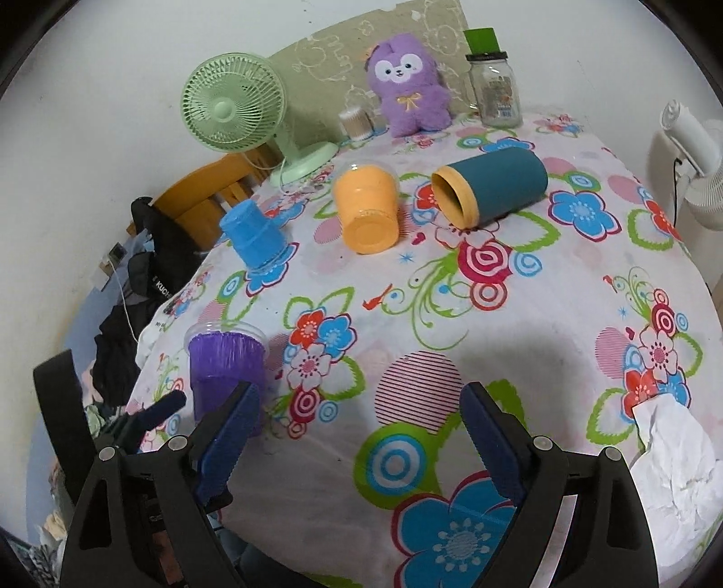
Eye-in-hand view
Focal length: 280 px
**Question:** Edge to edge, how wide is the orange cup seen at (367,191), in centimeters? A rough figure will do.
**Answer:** Roughly 6 centimeters.

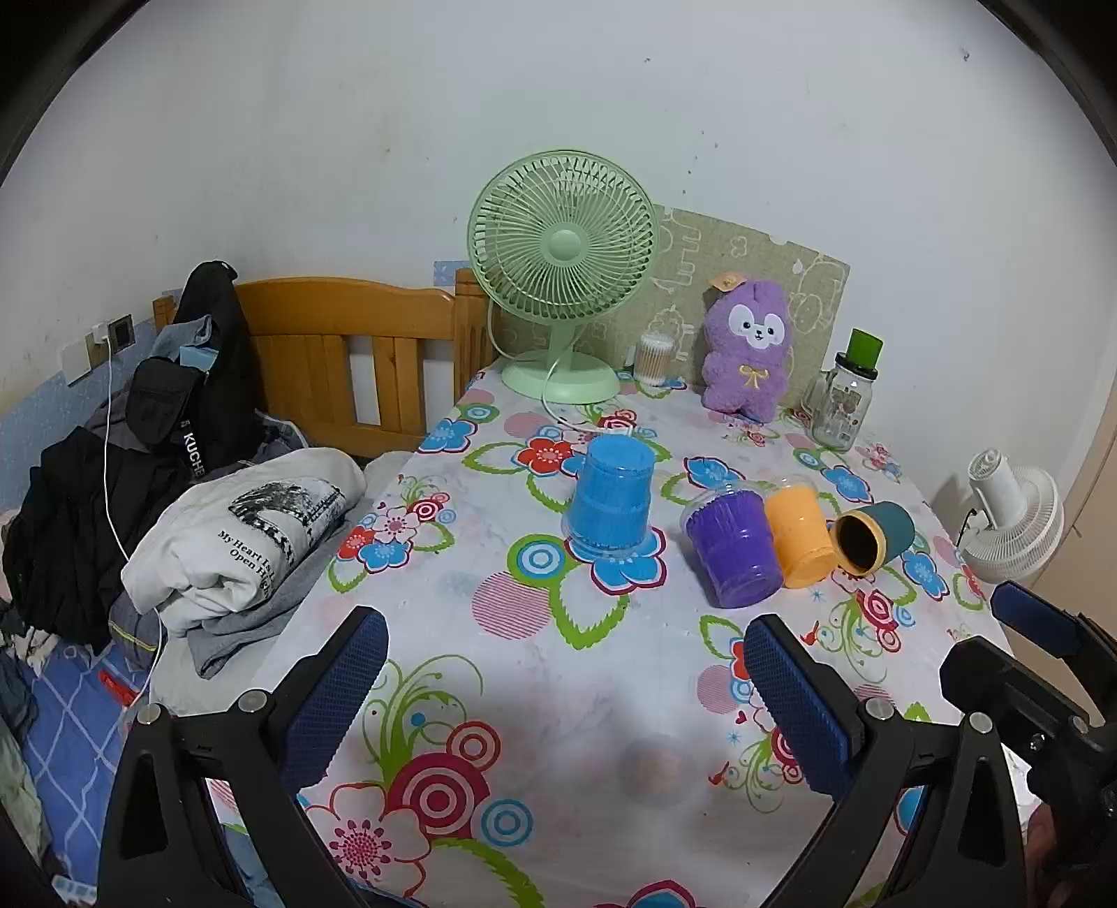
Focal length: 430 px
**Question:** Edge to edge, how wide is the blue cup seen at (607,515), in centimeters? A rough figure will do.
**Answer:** Roughly 6 centimeters.

